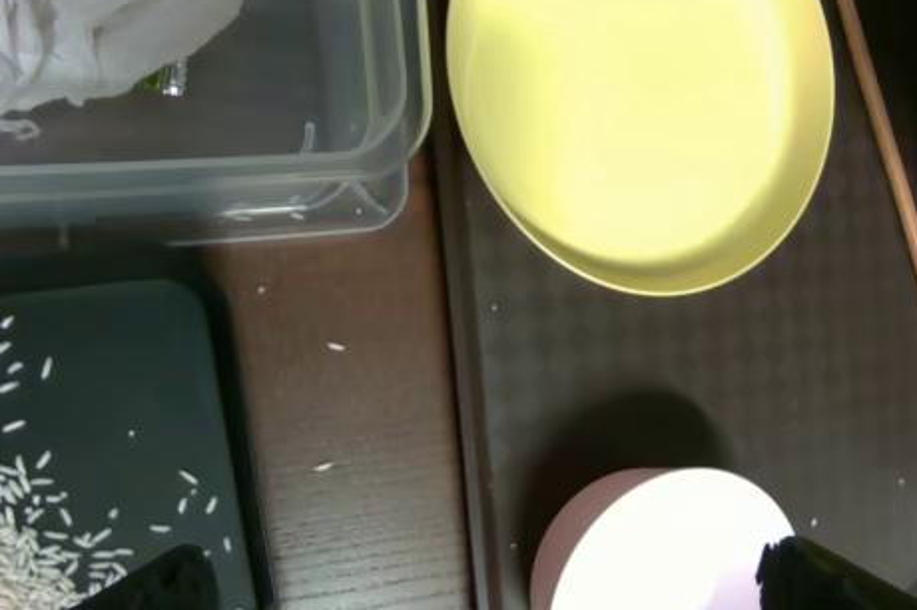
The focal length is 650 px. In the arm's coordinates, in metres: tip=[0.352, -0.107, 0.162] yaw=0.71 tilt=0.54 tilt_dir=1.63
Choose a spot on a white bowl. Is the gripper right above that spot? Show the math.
White bowl: at (644, 589)
Going straight down, the gripper lands at: (335, 419)
Error right in the image ≈ 0.133 m
Error up in the image ≈ -0.080 m
Image right, in the arm's axes = (cos(yaw), sin(yaw)) = (cos(0.71), sin(0.71)) = (0.758, 0.652)
Image up, in the arm's axes = (-sin(yaw), cos(yaw)) = (-0.652, 0.758)
Move = error right · image right + error up · image up = 0.133 · (0.758, 0.652) + (-0.080) · (-0.652, 0.758) = (0.153, 0.026) m
Goal = tip + move = (0.352, -0.107) + (0.153, 0.026) = (0.505, -0.081) m
Distance to move = √(0.153² + 0.026²) = 0.155 m
Lined up (within 0.02 m)? 0.155 ≥ 0.02, so no
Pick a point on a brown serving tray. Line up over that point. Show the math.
Brown serving tray: at (778, 377)
Going straight down, the gripper lands at: (335, 419)
Error right in the image ≈ 0.217 m
Error up in the image ≈ 0.011 m
Image right, in the arm's axes = (cos(yaw), sin(yaw)) = (cos(0.71), sin(0.71)) = (0.758, 0.652)
Image up, in the arm's axes = (-sin(yaw), cos(yaw)) = (-0.652, 0.758)
Move = error right · image right + error up · image up = 0.217 · (0.758, 0.652) + 0.011 · (-0.652, 0.758) = (0.157, 0.150) m
Goal = tip + move = (0.352, -0.107) + (0.157, 0.150) = (0.509, 0.043) m
Distance to move = √(0.157² + 0.150²) = 0.217 m
Lined up before the move (within 0.02 m)? 0.217 ≥ 0.02, so no
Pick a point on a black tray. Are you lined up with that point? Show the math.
Black tray: at (134, 409)
Going straight down, the gripper lands at: (335, 419)
Error right in the image ≈ -0.070 m
Error up in the image ≈ 0.006 m
Image right, in the arm's axes = (cos(yaw), sin(yaw)) = (cos(0.71), sin(0.71)) = (0.758, 0.652)
Image up, in the arm's axes = (-sin(yaw), cos(yaw)) = (-0.652, 0.758)
Move = error right · image right + error up · image up = -0.070 · (0.758, 0.652) + 0.006 · (-0.652, 0.758) = (-0.057, -0.041) m
Goal = tip + move = (0.352, -0.107) + (-0.057, -0.041) = (0.295, -0.148) m
Distance to move = √((-0.057)² + (-0.041)²) = 0.070 m
Lined up (within 0.02 m)? 0.070 ≥ 0.02, so no
